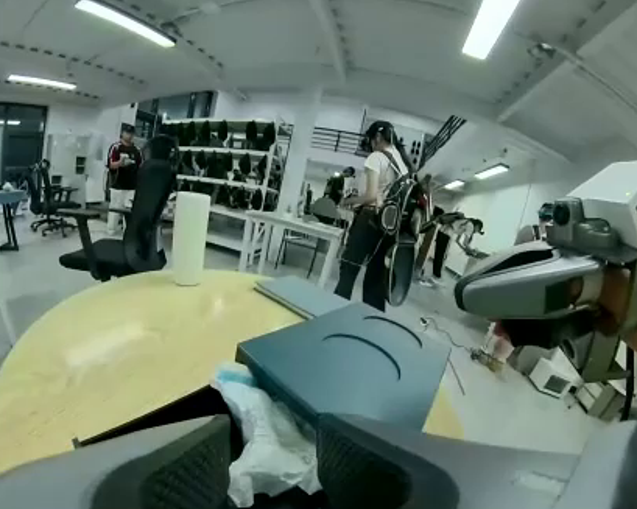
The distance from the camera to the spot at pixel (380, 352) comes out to 0.23 m.
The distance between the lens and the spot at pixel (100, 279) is 0.95 m.
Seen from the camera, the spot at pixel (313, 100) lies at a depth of 3.17 m.
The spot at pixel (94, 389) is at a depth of 0.13 m.
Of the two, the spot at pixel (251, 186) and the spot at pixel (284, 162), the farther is the spot at pixel (284, 162).
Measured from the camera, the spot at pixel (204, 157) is 2.97 m away.
